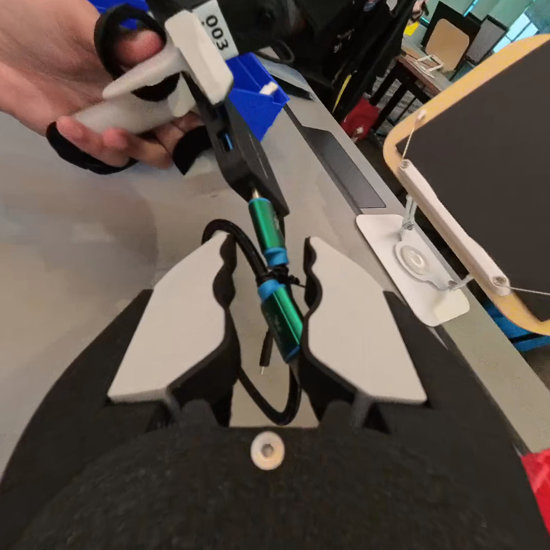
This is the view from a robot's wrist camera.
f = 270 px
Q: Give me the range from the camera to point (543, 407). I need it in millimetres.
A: Approximately 445 millimetres.
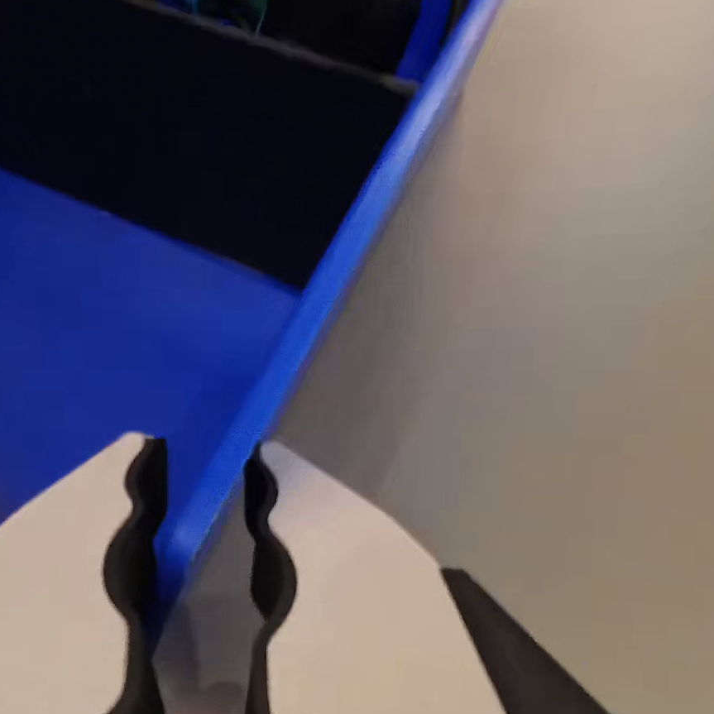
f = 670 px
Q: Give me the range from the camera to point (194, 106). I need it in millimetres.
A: Approximately 202 millimetres.
